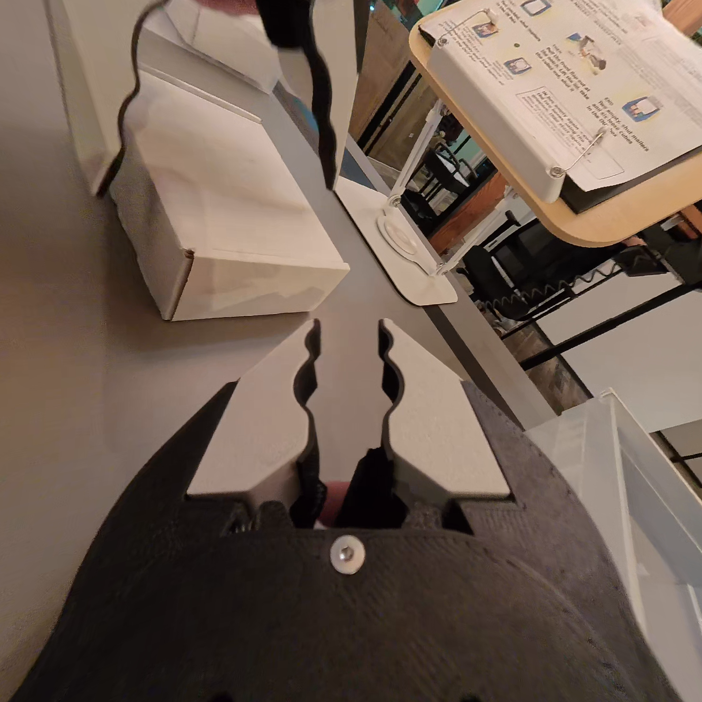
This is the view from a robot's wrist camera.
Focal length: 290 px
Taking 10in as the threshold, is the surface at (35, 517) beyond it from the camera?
no

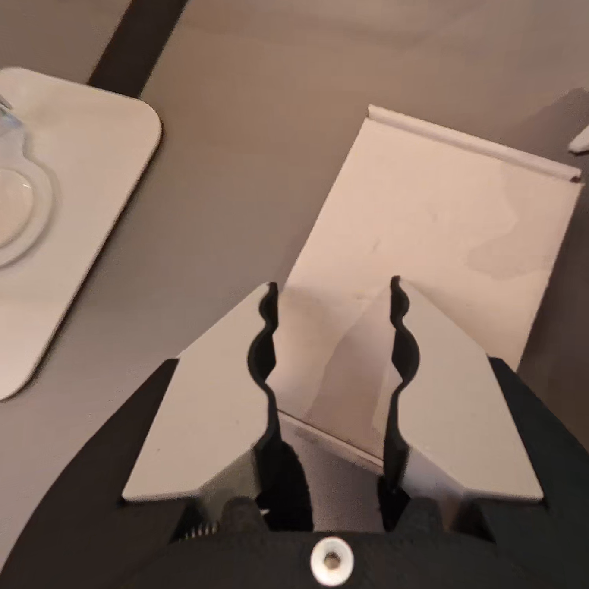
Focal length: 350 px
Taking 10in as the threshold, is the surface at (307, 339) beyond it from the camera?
no

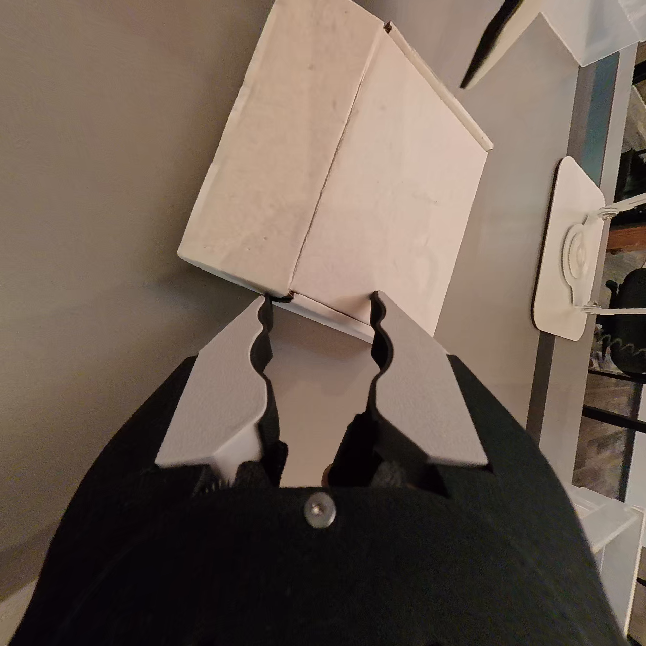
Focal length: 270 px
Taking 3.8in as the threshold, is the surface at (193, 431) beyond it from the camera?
no

